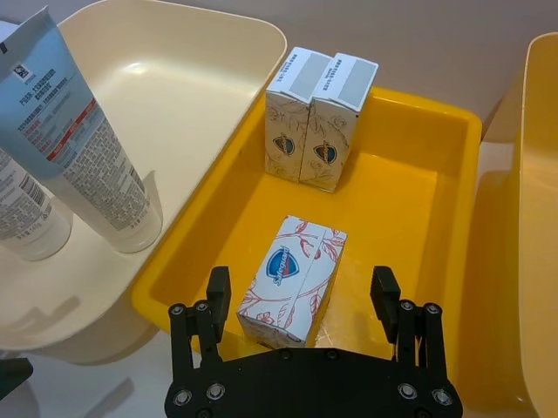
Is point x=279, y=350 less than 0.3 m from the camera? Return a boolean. true
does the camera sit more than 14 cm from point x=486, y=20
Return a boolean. true
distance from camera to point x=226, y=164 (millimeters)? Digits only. 252
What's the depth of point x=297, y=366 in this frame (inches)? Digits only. 4.6
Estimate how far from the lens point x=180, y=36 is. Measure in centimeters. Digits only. 39.7
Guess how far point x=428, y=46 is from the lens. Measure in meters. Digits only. 0.306
